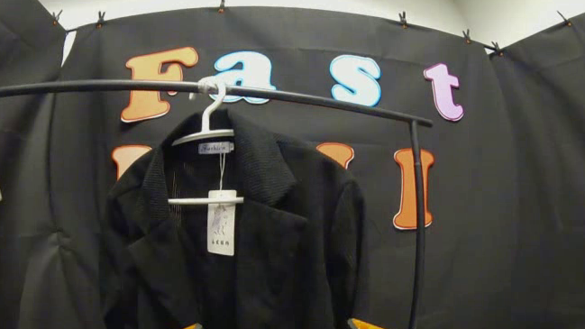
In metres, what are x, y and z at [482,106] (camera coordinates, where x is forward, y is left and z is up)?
(1.057, -0.844, 0.309)

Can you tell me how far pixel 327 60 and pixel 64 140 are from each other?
1007 millimetres

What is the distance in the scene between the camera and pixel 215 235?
0.377 meters

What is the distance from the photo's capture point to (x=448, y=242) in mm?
927

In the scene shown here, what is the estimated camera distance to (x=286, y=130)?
0.938 meters

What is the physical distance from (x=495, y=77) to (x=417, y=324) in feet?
4.278

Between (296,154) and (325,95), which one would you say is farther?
(325,95)

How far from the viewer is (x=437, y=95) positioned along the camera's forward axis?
1.028 meters

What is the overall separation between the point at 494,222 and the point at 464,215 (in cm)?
18.3

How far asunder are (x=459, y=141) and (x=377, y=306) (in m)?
0.766

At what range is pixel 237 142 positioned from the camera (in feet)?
1.144

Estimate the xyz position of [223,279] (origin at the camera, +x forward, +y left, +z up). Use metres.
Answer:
(0.361, 0.093, -0.181)

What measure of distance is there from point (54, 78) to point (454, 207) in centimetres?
165.9

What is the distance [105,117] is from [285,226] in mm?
931

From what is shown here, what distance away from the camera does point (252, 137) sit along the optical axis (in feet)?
1.118

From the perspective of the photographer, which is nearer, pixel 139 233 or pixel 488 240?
pixel 139 233

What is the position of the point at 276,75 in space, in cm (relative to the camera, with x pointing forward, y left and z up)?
(97.7, 5.2, 36.0)

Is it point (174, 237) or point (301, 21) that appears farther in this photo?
point (301, 21)

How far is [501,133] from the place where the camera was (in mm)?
1044

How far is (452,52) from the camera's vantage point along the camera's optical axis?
1.100m

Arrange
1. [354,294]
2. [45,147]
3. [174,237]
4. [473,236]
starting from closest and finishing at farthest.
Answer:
1. [354,294]
2. [174,237]
3. [45,147]
4. [473,236]

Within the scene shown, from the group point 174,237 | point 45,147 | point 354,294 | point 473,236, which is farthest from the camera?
point 473,236

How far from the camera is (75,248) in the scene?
0.762 m
